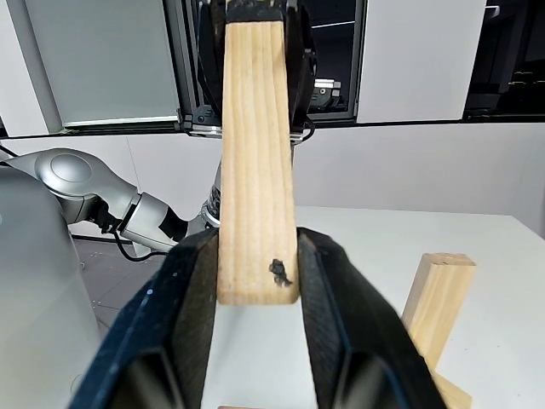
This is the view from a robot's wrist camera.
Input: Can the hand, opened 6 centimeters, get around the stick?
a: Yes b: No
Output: a
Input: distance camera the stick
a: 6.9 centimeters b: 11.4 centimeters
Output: b
